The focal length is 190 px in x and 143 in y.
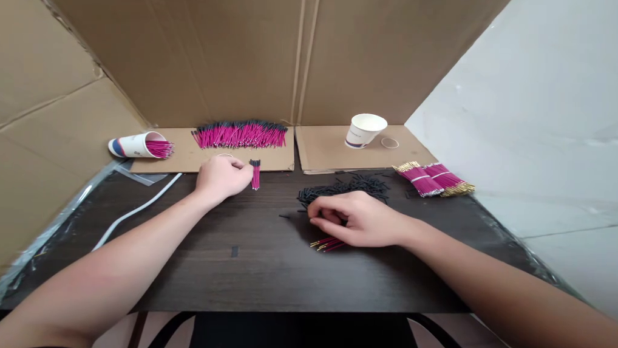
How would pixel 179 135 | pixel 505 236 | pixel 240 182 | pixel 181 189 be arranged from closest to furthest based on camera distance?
pixel 240 182
pixel 181 189
pixel 505 236
pixel 179 135

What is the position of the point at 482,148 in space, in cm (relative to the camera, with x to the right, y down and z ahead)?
(32.4, -6.3, 42.6)

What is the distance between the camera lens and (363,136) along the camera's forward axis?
0.452 m

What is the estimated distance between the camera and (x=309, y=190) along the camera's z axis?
0.397m

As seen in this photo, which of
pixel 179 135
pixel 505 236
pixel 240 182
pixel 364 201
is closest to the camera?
pixel 364 201

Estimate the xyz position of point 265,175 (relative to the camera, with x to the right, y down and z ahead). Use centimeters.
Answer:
(-9.8, 0.5, 41.8)

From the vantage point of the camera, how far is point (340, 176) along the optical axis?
0.444m

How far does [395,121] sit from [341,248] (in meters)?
0.474

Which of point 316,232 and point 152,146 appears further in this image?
point 152,146

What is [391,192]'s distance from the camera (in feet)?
1.411

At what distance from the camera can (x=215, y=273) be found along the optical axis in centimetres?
26.6

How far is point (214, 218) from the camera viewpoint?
1.065 ft

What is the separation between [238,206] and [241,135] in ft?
0.763

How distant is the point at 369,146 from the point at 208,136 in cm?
40.4

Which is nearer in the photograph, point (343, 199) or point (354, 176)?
point (343, 199)

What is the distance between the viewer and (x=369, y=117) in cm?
44.8

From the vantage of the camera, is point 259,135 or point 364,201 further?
point 259,135

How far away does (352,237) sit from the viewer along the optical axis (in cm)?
27.1

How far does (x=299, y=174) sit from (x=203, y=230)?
23.8 centimetres

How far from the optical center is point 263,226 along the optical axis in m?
0.329

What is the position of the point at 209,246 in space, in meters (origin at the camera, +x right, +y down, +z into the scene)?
(-0.162, 0.155, 0.290)

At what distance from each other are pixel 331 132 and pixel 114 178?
1.765 feet

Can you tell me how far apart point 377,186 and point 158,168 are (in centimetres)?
47.5
